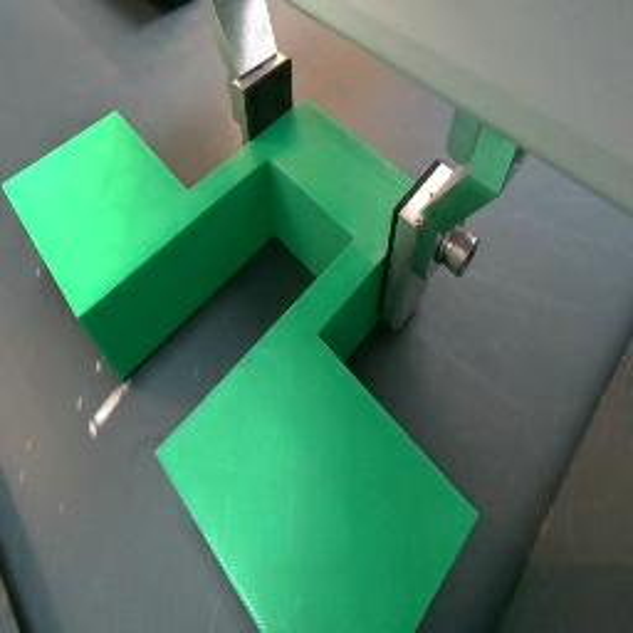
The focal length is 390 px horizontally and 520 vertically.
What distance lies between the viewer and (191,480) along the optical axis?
8.7 centimetres

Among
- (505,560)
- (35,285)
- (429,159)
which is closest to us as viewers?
(505,560)

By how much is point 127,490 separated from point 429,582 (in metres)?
0.09

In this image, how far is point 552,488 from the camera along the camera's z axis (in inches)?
4.55

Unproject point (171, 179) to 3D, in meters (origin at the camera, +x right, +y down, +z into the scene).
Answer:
(-0.047, -0.035, 0.132)

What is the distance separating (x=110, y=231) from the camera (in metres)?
0.12

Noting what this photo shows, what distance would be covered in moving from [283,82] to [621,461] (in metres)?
0.14

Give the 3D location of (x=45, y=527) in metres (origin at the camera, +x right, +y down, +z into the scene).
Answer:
(-0.079, 0.048, 0.114)

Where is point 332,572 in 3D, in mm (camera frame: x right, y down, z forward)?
(5, 40, 79)

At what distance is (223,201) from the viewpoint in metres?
0.13

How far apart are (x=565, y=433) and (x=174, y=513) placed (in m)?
0.12

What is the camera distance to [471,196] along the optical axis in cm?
9.1

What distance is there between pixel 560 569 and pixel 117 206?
0.491ft

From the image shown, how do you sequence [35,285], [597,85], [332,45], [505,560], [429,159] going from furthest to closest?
[332,45] → [429,159] → [35,285] → [505,560] → [597,85]

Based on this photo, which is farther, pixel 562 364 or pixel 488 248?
pixel 488 248

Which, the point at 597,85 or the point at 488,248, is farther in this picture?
the point at 488,248

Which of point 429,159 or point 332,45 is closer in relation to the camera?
point 429,159

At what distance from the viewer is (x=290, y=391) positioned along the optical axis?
96 mm

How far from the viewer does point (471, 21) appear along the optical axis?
5.5 centimetres

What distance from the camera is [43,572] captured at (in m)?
0.11

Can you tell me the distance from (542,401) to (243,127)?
0.412ft

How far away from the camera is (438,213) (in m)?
0.10

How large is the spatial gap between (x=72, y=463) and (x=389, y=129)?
0.17m
